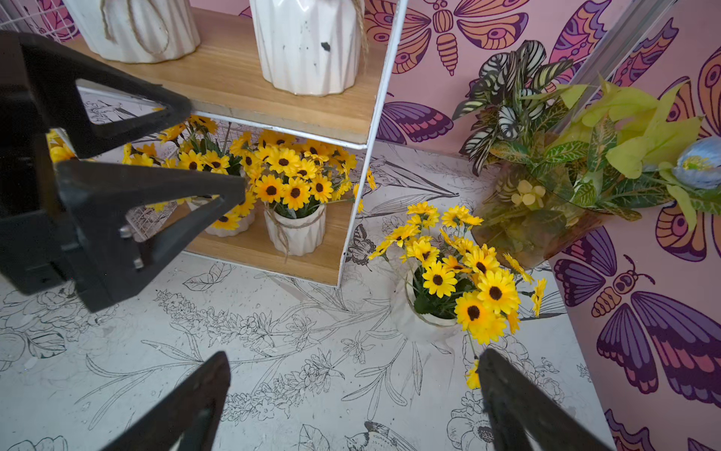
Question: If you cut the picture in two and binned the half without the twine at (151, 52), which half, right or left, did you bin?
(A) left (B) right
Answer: B

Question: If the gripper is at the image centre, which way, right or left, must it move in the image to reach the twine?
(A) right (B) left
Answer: B

